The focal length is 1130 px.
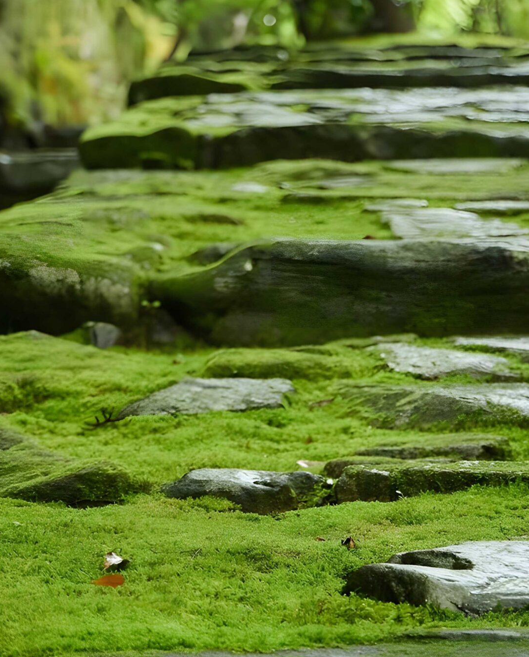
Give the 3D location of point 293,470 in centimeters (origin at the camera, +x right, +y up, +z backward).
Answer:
(5, -26, -204)

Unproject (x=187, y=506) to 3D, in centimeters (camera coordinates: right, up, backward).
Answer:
(-13, -31, -192)

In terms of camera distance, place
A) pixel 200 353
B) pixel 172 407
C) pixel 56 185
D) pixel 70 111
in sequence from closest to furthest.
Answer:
pixel 172 407
pixel 200 353
pixel 56 185
pixel 70 111

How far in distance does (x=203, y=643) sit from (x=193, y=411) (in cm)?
108

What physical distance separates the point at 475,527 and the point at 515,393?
72 cm

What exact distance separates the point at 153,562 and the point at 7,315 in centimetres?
163

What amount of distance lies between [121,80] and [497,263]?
13021 millimetres

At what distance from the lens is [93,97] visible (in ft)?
42.1

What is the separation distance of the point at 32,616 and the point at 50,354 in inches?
56.4

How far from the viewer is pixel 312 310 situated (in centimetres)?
299

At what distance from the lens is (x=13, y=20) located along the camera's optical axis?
10.4 meters

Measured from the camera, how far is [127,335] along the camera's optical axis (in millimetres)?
3097

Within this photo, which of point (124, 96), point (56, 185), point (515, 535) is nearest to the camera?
point (515, 535)

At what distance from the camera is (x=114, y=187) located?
431 cm

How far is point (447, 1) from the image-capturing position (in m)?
22.3

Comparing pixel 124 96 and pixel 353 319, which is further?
pixel 124 96

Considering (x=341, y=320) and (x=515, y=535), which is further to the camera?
(x=341, y=320)

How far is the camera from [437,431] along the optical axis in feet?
7.47

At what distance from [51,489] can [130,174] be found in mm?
2806

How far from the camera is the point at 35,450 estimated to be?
218 centimetres

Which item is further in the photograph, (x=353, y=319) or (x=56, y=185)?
(x=56, y=185)

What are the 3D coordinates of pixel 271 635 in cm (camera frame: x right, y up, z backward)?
(1, -39, -141)

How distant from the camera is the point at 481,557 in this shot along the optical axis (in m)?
1.58
